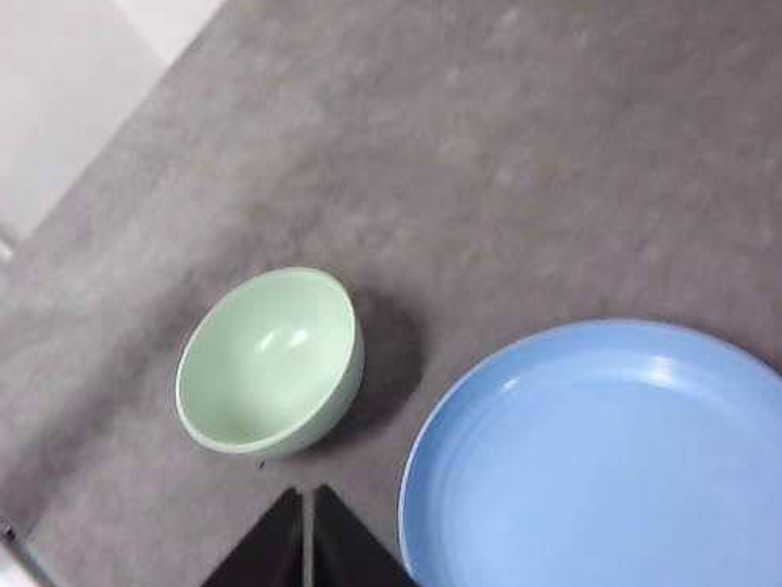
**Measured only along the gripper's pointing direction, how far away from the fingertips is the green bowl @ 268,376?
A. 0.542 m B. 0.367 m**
B

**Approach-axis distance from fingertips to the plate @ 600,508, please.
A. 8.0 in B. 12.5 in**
A

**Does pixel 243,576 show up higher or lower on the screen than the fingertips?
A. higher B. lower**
B

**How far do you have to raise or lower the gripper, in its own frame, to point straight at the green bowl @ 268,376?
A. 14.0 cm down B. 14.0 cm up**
A

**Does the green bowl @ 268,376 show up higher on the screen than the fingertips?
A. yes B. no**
A

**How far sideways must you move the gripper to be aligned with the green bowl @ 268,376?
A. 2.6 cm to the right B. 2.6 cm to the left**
B

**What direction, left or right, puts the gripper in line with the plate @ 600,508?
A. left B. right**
B

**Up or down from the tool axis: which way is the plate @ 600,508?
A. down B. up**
A

